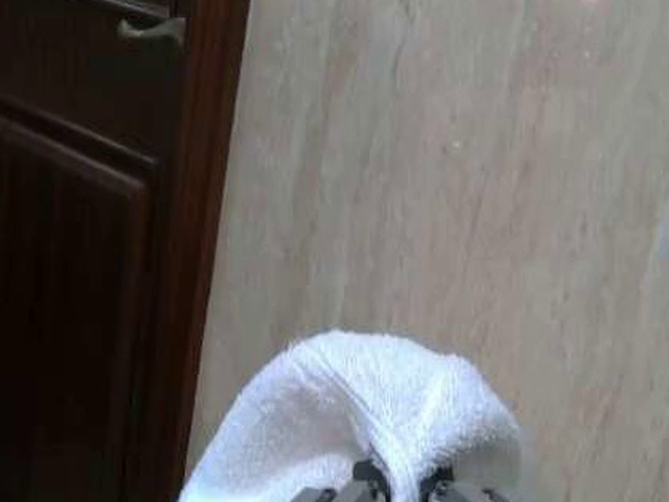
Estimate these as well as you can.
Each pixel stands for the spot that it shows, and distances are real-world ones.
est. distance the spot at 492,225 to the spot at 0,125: 78 cm
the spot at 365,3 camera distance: 45 cm
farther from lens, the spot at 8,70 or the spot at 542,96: the spot at 8,70
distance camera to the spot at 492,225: 41 cm
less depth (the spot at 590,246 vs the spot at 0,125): the spot at 590,246
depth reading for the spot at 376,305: 45 cm
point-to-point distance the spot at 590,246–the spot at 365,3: 24 cm
